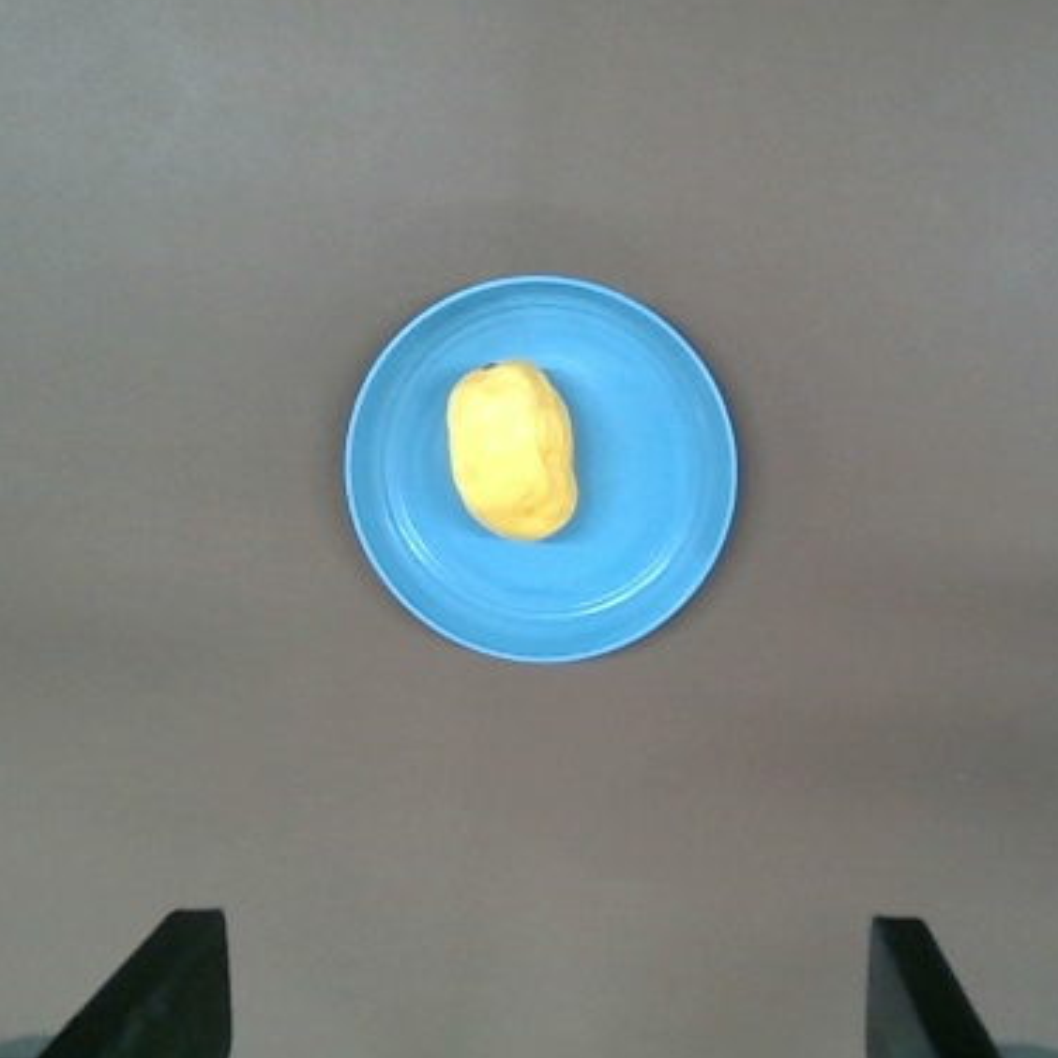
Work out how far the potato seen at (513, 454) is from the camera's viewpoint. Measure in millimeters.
I'd estimate 525 millimeters.
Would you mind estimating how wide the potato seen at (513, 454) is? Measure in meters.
0.062 meters, roughly.
